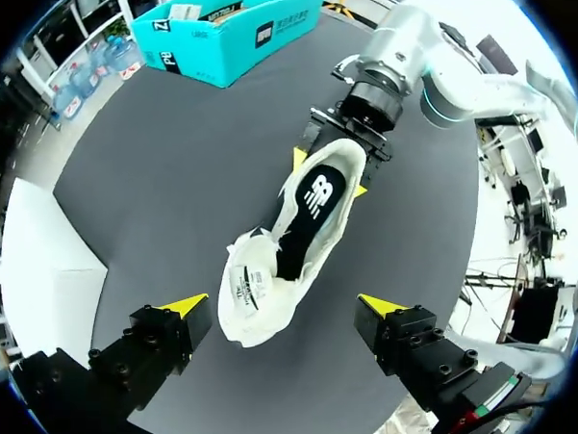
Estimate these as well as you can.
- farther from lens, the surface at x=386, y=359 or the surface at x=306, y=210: the surface at x=306, y=210
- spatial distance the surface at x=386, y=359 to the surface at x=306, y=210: 22.0 cm
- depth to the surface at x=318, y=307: 28.5 cm
